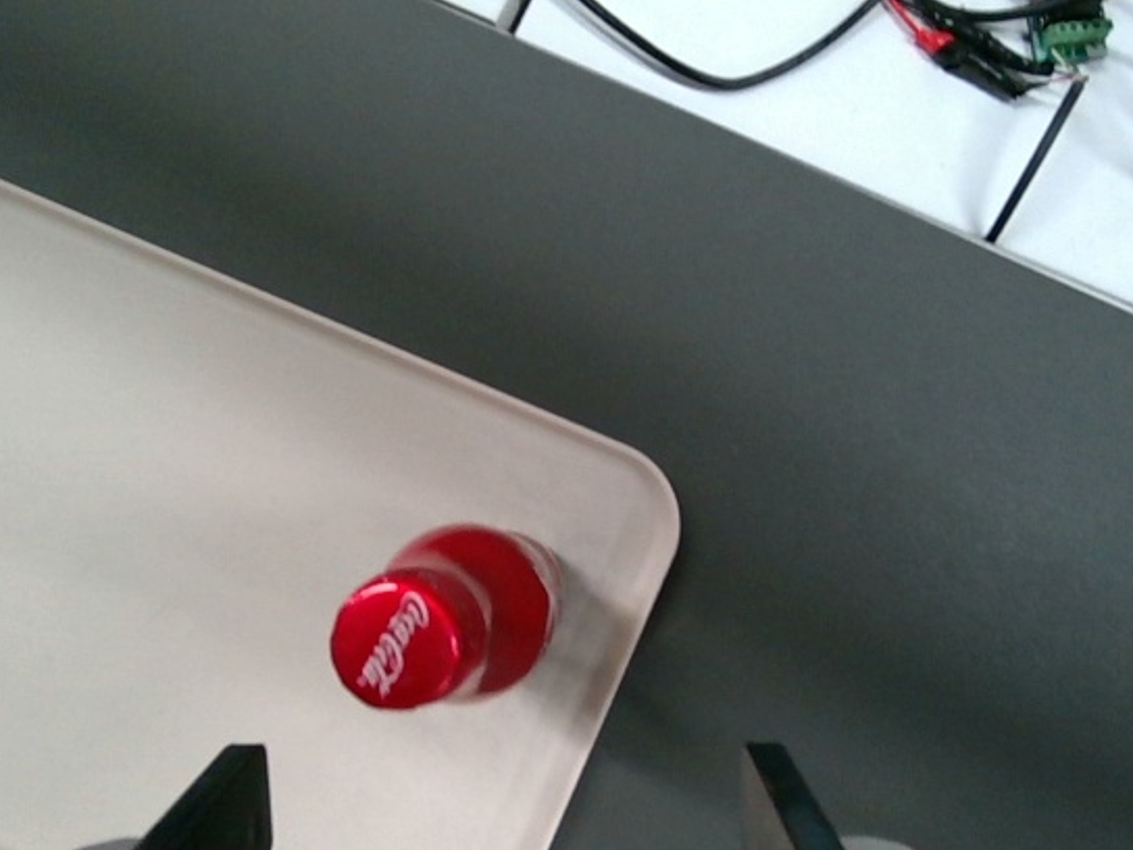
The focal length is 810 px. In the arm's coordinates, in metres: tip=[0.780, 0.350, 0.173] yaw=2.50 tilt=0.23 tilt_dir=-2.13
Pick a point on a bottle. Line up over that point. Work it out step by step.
Bottle: at (457, 619)
Spot straight below the gripper: (527, 680)
Offset right in the picture ≈ -0.014 m
Offset up in the picture ≈ 0.025 m
Picture right, in the arm's axes = (cos(yaw), sin(yaw)) = (cos(2.50), sin(2.50)) = (-0.801, 0.598)
Picture up, in the arm's axes = (-sin(yaw), cos(yaw)) = (-0.598, -0.801)
Move = offset right × picture right + offset up × picture up = -0.014 × (-0.801, 0.598) + 0.025 × (-0.598, -0.801) = (-0.004, -0.028) m
New position = tip + move = (0.780, 0.350) + (-0.004, -0.028) = (0.776, 0.322) m
Length of the move = √((-0.004)² + (-0.028)²) = 0.028 m
Lined up before the move (within 0.02 m)? 0.028 ≥ 0.02, so no
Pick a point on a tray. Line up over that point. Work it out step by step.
Tray: at (142, 467)
Spot straight below the gripper: (527, 680)
Offset right in the picture ≈ -0.171 m
Offset up in the picture ≈ 0.084 m
Picture right, in the arm's axes = (cos(yaw), sin(yaw)) = (cos(2.50), sin(2.50)) = (-0.801, 0.598)
Picture up, in the arm's axes = (-sin(yaw), cos(yaw)) = (-0.598, -0.801)
Move = offset right × picture right + offset up × picture up = -0.171 × (-0.801, 0.598) + 0.084 × (-0.598, -0.801) = (0.087, -0.170) m
New position = tip + move = (0.780, 0.350) + (0.087, -0.170) = (0.867, 0.180) m
Length of the move = √(0.087² + (-0.170)²) = 0.191 m
Lined up before the move (within 0.02 m)? 0.191 ≥ 0.02, so no
